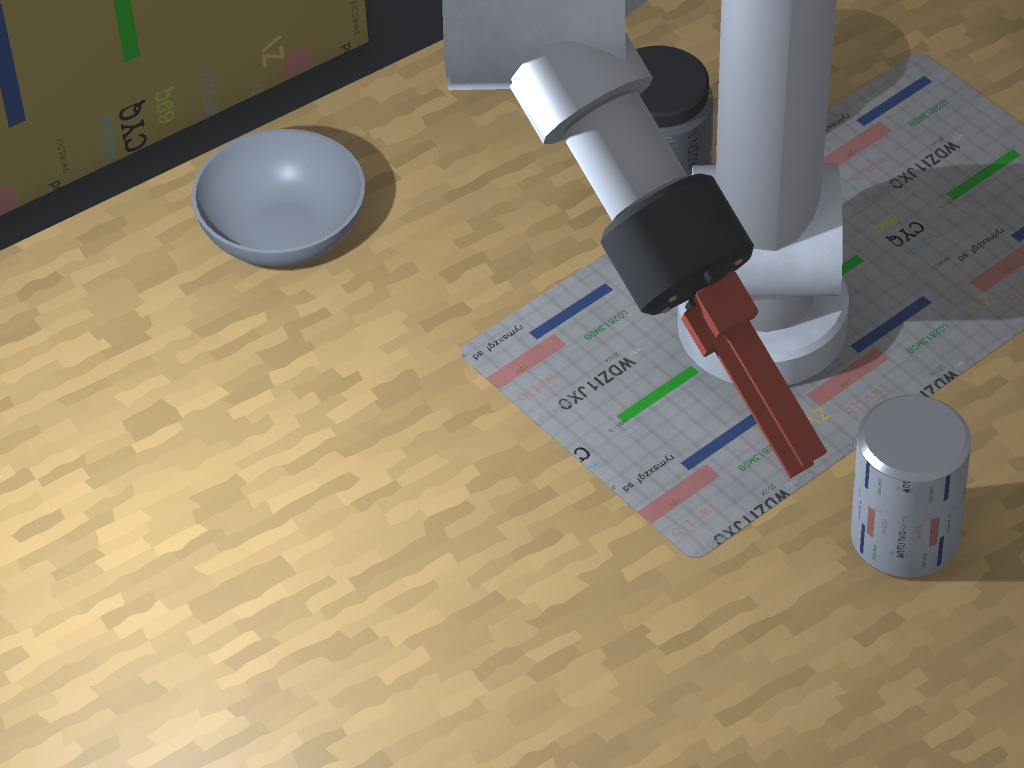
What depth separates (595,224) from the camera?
2376 millimetres

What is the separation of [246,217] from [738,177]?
0.441 meters

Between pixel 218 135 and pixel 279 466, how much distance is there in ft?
5.167

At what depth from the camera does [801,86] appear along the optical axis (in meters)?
2.021

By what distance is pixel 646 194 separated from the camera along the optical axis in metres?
1.764

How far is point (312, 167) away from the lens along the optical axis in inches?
94.47

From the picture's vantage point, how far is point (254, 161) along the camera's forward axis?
7.872ft

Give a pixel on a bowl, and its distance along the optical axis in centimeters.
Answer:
(279, 196), 240.1 centimeters

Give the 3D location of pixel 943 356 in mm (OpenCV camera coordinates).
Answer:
(308, -20, 2278)

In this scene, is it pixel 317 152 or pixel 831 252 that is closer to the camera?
pixel 831 252

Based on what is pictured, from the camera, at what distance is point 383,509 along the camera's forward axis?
220.5 cm

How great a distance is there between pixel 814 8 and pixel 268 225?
57.6cm

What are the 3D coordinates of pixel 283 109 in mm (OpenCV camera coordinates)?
(-271, -325, 3783)

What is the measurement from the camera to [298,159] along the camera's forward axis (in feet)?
7.878

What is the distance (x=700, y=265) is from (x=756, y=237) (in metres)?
0.429

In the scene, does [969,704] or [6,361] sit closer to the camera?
[969,704]

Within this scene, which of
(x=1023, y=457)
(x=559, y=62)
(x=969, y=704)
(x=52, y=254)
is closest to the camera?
(x=559, y=62)

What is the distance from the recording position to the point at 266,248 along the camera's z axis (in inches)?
93.19
